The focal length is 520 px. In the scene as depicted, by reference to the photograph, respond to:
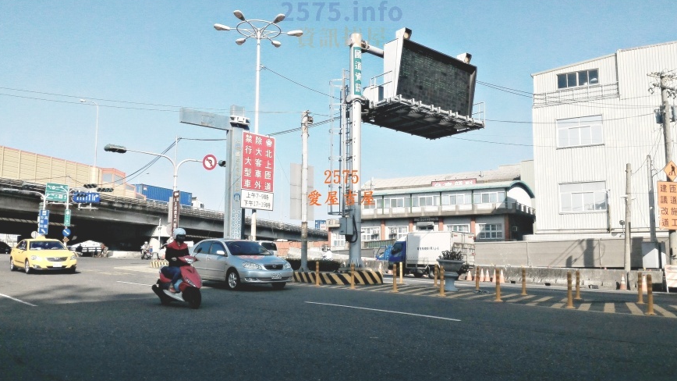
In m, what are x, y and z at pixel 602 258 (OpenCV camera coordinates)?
(16.39, 4.23, 32.43)

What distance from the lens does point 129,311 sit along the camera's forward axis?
10267 millimetres

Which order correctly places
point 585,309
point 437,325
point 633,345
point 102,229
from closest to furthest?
point 633,345
point 437,325
point 585,309
point 102,229

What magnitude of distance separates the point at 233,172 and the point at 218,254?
11485mm

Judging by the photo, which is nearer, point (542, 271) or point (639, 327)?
point (639, 327)

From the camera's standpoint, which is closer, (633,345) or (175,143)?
(633,345)

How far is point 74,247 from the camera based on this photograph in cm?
6300

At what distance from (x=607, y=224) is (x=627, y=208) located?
337 inches

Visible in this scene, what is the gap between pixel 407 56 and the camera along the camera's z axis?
23.0 meters

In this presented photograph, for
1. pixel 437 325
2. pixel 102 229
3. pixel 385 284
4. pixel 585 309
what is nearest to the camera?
pixel 437 325

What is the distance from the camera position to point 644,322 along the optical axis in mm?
9670

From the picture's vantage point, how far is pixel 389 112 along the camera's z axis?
76.5ft

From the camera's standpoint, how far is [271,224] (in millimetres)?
75434

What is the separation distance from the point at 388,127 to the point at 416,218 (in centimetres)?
4711

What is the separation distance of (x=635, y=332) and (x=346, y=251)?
169ft

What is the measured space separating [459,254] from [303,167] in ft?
32.3

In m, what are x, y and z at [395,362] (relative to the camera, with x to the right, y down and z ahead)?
(0.64, 1.95, 5.95)

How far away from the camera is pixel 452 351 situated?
21.6 ft

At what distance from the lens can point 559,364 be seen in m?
5.95

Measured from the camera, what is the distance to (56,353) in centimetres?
628

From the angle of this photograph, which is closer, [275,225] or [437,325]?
[437,325]

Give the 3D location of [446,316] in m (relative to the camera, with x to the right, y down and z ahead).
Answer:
(2.06, 2.40, 9.96)

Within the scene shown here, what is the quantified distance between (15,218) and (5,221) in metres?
3.94
